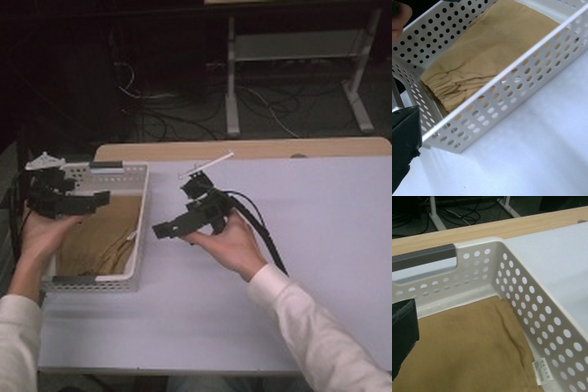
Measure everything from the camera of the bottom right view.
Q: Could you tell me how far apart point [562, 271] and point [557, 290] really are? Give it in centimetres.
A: It comes to 5.3cm.
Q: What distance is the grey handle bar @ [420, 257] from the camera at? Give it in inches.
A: It's 7.8in away.
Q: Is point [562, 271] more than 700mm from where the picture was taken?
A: no
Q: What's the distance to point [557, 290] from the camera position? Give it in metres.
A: I'd say 0.309m.
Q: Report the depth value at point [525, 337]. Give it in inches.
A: 8.9in, roughly.
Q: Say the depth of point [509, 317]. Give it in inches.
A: I'd say 9.2in.
